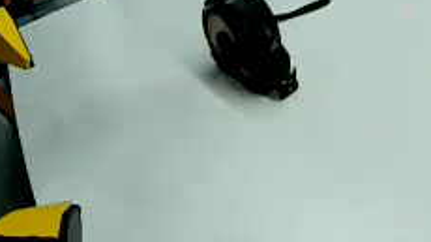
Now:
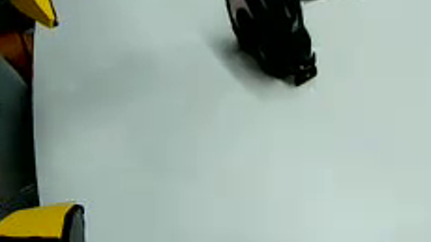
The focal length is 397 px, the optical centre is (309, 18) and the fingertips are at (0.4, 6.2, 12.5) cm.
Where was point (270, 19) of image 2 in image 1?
[251, 40]
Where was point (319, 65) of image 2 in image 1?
[299, 79]
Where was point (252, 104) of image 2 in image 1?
[236, 122]
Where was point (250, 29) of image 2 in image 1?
[230, 51]
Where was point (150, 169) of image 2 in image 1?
[138, 193]
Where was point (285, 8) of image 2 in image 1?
[265, 28]
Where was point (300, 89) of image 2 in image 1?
[284, 103]
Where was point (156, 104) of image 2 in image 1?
[147, 130]
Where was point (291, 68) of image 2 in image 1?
[274, 84]
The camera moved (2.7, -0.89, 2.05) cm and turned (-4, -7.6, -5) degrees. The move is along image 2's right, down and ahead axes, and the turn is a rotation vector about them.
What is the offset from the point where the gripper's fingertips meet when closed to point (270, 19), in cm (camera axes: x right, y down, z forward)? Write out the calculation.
In image 1: (251, 40)
Lens distortion: small
With the camera's turn undone = (251, 40) rotated by (4, 7.6, 5) degrees = (304, 9)
Disparity in x = 304 - 270 = 34 px
Pixels from centre = 304 - 309 = -5 px
Depth = (focal length * move right - pixels from centre * move ahead) / disparity = (397 * 2.7 - (-5) * 2.05) / 34 = (1071.9 - (-10.25)) / 34 = 1082.15 / 34 = 31.8 cm
Right of the camera = (x - centre x) * depth / focal length = (270 - 309) * 31.8 / 397 = -3.1 cm
Down from the camera = (y - centre y) * depth / focal length = (19 - 18) * 31.8 / 397 = 0.1 cm
Offset = (right, down, depth) - fingertips = (-3.1, 0.1, 31.8) - (0.4, 6.2, 12.5) = (-3.5, -6.1, 19.3) cm
If I closed now, would that point be between the fingertips? no
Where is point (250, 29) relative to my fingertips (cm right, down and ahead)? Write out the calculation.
In image 1: (230, 51)
Lens distortion: small
With the camera's turn undone = (230, 51) rotated by (4, 7.6, 5) degrees = (282, 18)
Disparity in x = 282 - 250 = 32 px
Pixels from centre = 282 - 309 = -27 px
Depth = (focal length * move right - pixels from centre * move ahead) / disparity = (397 * 2.7 - (-27) * 2.05) / 32 = (1071.9 - (-55.35)) / 32 = 1127.25 / 32 = 35.2 cm
Right of the camera = (x - centre x) * depth / focal length = (250 - 309) * 35.2 / 397 = -5.2 cm
Down from the camera = (y - centre y) * depth / focal length = (29 - 18) * 35.2 / 397 = 1.0 cm
Offset = (right, down, depth) - fingertips = (-5.2, 1.0, 35.2) - (0.4, 6.2, 12.5) = (-5.6, -5.2, 22.7) cm
If I closed now, would that point be between the fingertips? no
